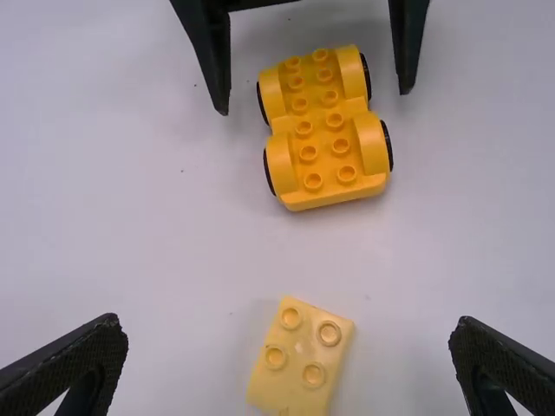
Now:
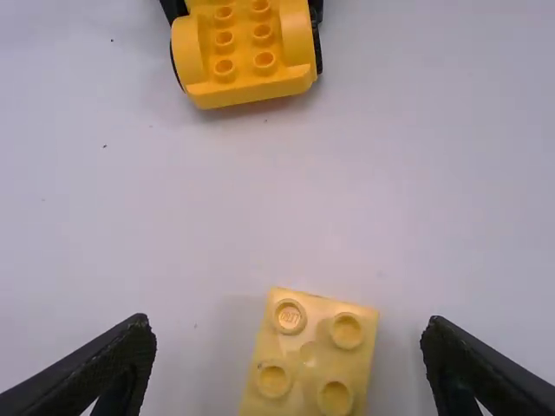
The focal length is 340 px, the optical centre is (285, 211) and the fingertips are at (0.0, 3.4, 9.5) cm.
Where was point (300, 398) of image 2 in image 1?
[290, 371]
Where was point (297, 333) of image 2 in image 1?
[295, 329]
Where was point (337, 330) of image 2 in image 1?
[322, 331]
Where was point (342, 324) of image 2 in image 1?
[326, 328]
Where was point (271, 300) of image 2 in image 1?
[281, 305]
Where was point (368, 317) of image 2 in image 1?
[344, 325]
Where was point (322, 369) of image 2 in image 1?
[307, 355]
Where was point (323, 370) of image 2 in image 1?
[308, 355]
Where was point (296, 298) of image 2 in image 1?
[298, 306]
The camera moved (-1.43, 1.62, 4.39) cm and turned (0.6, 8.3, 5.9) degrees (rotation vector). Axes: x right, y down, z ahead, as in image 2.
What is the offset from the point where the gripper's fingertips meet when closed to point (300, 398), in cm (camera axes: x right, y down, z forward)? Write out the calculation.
Same point in image 1: (290, 371)
Lens distortion: small
Without the rotation = (290, 371) rotated by (-0.6, -8.3, -5.9) degrees = (257, 377)
Disparity in x = 257 - 300 = -43 px
Pixels from centre = 257 - 285 = -28 px
Depth = (focal length × move right - pixels from centre × move ahead) / disparity = (340 × (-1.43) - (-28) × 4.39) / (-43) = (-486.2 - (-122.92)) / (-43) = -363.28 / (-43) = 8.4 cm
Right of the camera = (x - centre x) × depth / focal length = (300 - 285) × 8.4 / 340 = 0.4 cm
Down from the camera = (y - centre y) × depth / focal length = (398 - 211) × 8.4 / 340 = 4.6 cm
From the fingertips = (right, down, depth) - fingertips = (0.4, 4.6, 8.4) - (0.0, 3.4, 9.5) = (0.4, 1.2, -1.1) cm
Between the fingers? yes
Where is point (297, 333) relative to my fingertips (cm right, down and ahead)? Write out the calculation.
Same point in image 1: (295, 329)
Lens distortion: small
Without the rotation = (295, 329) rotated by (-0.6, -8.3, -5.9) degrees = (258, 334)
Disparity in x = 258 - 297 = -39 px
Pixels from centre = 258 - 285 = -27 px
Depth = (focal length × move right - pixels from centre × move ahead) / disparity = (340 × (-1.43) - (-27) × 4.39) / (-39) = (-486.2 - (-118.53)) / (-39) = -367.67 / (-39) = 9.4 cm
Right of the camera = (x - centre x) × depth / focal length = (297 - 285) × 9.4 / 340 = 0.3 cm
Down from the camera = (y - centre y) × depth / focal length = (333 - 211) × 9.4 / 340 = 3.4 cm
From the fingertips = (right, down, depth) - fingertips = (0.3, 3.4, 9.4) - (0.0, 3.4, 9.5) = (0.3, 0.0, -0.1) cm
Between the fingers? yes
